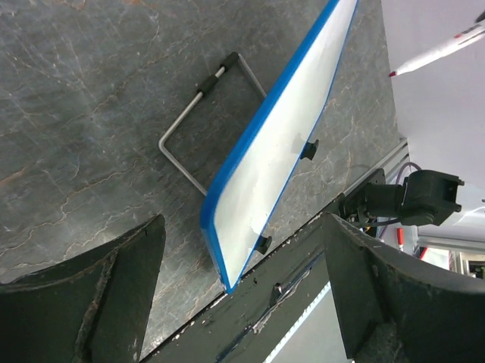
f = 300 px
Along the gripper's pointing direction, the marker at pixel (474, 33) lies ahead of the fingertips by 11.5 centimeters.
To center on the marker at pixel (474, 33), the arm must translate right.
